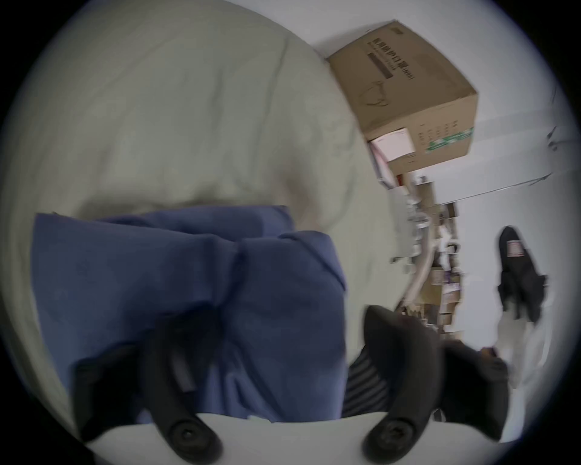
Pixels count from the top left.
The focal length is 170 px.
[request] How far off is the spot at (388, 295) from whoever took this picture? Report lengths in millimeters. Just the number.
[reply] 422
[request] which is deeper the spot at (176, 305) or the spot at (427, 282)
[reply] spot at (427, 282)
[request] At what distance from the camera does the spot at (248, 116) appear? Report lengths in millimeters. Just the number.
[reply] 167
[request] From the camera, how far is the spot at (167, 275)? Report lengths in millimeters. Just the number.
[reply] 69
[request] In this image, is the spot at (360, 243) over 200 mm away from the camera? Yes or no?
[reply] Yes.
[request] What depth does the camera see the spot at (369, 172) at? Report lengths in millimeters. Just the number.
[reply] 447
[request] The spot at (369, 172) and the spot at (248, 116): distance? Report lengths in millimeters. Just the number.
[reply] 397
